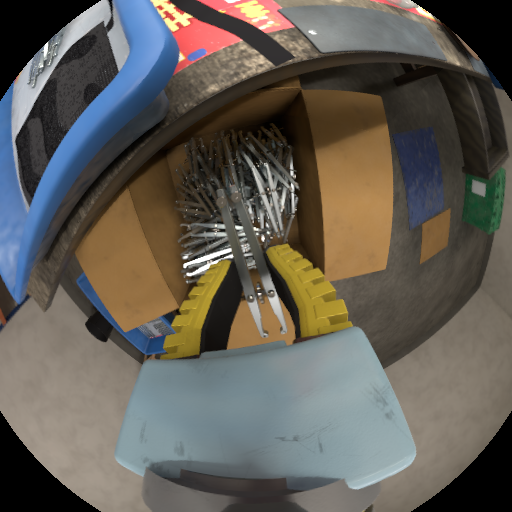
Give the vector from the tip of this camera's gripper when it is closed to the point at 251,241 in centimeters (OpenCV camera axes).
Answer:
(-0.1, -2.2, -1.2)

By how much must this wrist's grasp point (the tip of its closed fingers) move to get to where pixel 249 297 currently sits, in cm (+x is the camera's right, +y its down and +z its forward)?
(-0.3, 2.2, 0.3)

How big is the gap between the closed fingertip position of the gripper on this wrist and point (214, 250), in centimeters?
23.4

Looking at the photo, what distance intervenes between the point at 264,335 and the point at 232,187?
140mm

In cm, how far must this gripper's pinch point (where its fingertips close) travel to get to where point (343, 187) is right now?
22.4

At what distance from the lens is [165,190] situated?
0.383 m

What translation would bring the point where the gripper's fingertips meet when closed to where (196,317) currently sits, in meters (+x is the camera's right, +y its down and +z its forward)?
(-0.028, 0.020, -0.055)

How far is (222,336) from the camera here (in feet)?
0.308

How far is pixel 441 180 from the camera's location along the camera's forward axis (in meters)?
0.746

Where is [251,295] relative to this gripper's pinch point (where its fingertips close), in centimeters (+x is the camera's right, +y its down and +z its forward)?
(-0.1, 2.1, 0.7)

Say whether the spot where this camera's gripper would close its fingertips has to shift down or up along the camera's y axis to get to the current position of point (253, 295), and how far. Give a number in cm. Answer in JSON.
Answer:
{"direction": "down", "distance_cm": 2.1}

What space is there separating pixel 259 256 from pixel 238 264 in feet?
0.056

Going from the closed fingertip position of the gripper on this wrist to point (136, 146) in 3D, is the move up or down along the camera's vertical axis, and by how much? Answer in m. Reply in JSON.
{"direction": "up", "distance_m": 0.102}

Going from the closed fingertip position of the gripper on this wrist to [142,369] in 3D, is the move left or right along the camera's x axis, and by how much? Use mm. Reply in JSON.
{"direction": "left", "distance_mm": 39}

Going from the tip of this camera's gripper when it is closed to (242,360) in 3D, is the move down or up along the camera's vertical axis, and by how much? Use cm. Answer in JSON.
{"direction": "down", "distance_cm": 1.9}

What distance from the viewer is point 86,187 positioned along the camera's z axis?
107mm

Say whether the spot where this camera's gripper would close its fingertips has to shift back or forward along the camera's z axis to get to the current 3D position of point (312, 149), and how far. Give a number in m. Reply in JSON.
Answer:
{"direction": "forward", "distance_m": 0.099}

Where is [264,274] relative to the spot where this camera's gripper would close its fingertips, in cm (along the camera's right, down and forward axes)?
(0.9, 0.3, -0.1)

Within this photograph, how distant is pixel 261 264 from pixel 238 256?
18mm

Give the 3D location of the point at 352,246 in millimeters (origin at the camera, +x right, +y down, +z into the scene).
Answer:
(181, -18, 305)
